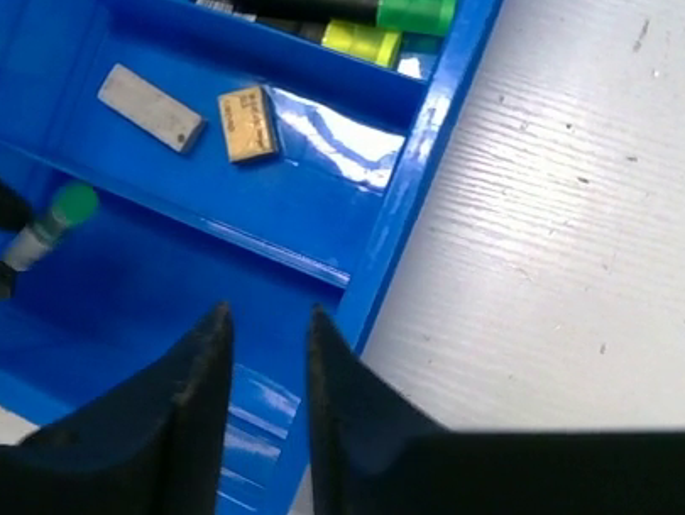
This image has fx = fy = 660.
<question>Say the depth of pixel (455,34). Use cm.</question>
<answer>Around 22.5 centimetres.</answer>
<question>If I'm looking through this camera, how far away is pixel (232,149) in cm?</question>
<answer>Around 30.5 centimetres.</answer>
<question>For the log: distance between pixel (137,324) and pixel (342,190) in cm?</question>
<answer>Around 12.1 centimetres.</answer>
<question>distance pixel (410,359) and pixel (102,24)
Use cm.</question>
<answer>Around 22.4 centimetres.</answer>
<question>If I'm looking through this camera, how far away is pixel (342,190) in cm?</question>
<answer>Around 31.0 centimetres.</answer>
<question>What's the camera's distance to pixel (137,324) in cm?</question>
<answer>Around 32.4 centimetres.</answer>
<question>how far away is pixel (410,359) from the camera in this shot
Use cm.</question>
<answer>Around 30.5 centimetres.</answer>
